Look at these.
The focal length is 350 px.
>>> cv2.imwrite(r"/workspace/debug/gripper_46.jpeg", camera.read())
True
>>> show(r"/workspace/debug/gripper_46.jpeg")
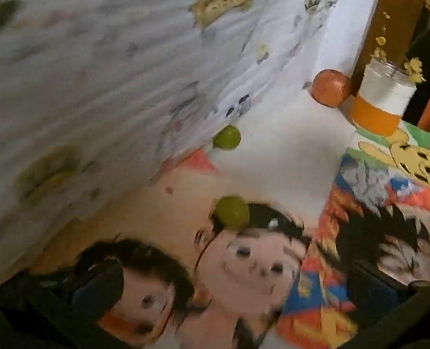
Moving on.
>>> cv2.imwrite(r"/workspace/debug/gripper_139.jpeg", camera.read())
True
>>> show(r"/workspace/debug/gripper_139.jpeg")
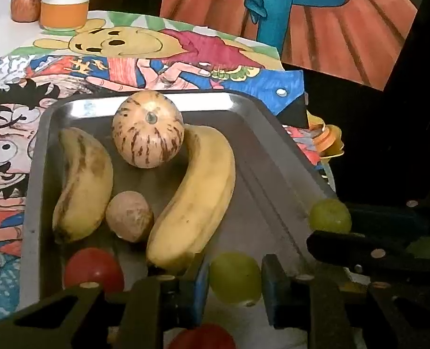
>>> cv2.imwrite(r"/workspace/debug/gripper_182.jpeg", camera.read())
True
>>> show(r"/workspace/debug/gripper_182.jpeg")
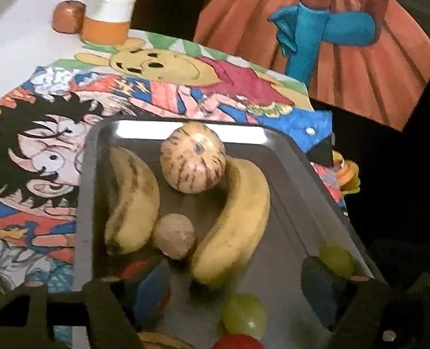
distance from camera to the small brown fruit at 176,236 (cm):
21.3
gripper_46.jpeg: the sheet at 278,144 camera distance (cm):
39.4
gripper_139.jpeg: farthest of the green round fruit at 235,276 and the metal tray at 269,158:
metal tray
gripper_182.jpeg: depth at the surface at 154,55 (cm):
53.0
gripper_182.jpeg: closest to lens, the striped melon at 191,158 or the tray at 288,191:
striped melon
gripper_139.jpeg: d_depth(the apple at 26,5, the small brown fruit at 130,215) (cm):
27.5
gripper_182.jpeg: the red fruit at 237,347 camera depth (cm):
15.4
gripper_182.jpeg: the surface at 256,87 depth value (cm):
52.0
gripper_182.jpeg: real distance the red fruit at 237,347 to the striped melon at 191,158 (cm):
13.9
